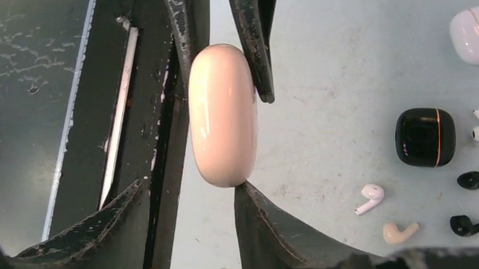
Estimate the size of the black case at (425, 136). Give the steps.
Real span ~ 5.2 cm
Opposite edges: (425, 108), (425, 167)
Apparent span = 167 - 108 = 59 px
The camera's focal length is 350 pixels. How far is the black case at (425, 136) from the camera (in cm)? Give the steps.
Distance = focal length * real span / apparent span = 350 * 5.2 / 59 = 30.8 cm
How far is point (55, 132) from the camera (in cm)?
43.1
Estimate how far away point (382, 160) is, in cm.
32.2
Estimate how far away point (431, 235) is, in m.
0.298
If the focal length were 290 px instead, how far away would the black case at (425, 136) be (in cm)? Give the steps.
Distance = focal length * real span / apparent span = 290 * 5.2 / 59 = 25.6 cm
